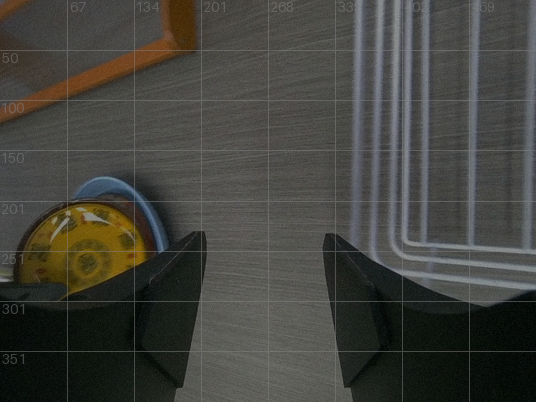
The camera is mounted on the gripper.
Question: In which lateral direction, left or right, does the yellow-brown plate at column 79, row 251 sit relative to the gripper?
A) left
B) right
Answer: A

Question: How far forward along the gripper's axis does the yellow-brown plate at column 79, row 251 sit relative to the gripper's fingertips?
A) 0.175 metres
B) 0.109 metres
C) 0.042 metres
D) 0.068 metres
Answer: B

